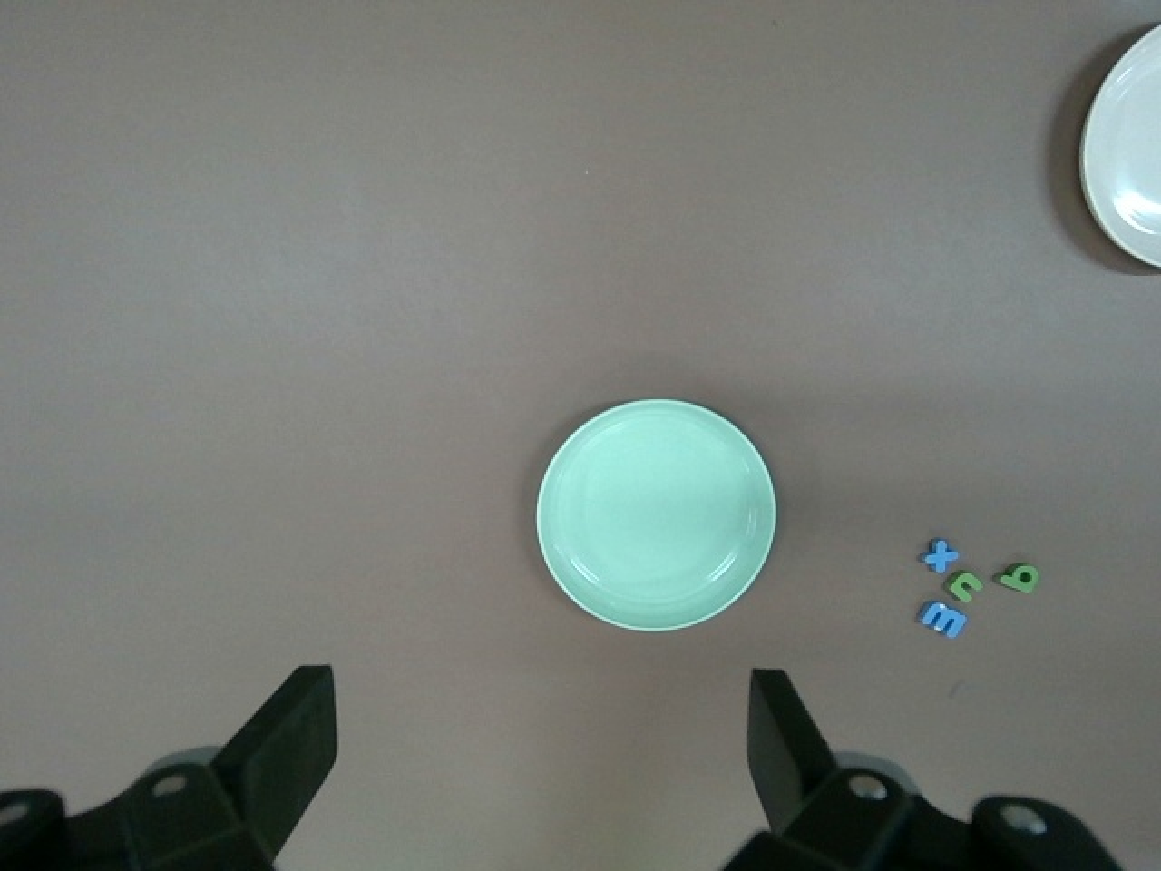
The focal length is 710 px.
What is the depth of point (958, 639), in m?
0.64
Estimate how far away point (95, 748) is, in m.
0.64
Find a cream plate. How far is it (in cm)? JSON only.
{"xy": [1129, 146], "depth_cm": 56.7}
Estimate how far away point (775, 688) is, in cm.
13.8
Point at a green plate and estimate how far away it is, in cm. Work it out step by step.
Position in the image: (655, 516)
Endpoints: (536, 516), (775, 516)
Apparent size = 775 - 536 = 239 px
Physical size: about 20.1 cm
Depth = focal length * physical size / apparent size = 710 * 20.1 / 239 = 59.7 cm
